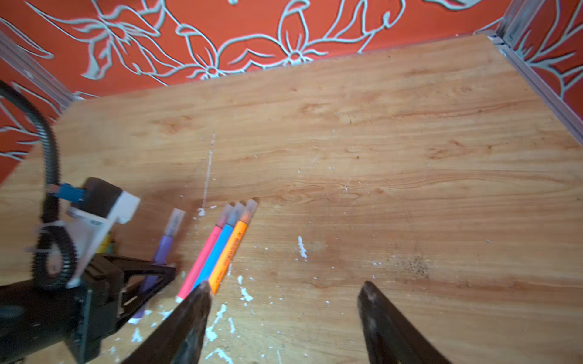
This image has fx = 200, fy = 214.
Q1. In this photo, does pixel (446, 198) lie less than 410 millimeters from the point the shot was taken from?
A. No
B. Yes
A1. B. Yes

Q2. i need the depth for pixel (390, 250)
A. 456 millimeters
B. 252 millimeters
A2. B. 252 millimeters

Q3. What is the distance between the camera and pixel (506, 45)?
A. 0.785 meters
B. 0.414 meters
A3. B. 0.414 meters

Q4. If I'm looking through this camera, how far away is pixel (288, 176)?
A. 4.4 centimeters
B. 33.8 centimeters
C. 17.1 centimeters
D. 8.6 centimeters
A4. B. 33.8 centimeters

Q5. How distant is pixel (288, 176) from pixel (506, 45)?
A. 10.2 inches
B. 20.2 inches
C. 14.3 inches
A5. B. 20.2 inches

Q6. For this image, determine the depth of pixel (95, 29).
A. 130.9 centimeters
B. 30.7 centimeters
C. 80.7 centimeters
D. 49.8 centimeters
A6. D. 49.8 centimeters

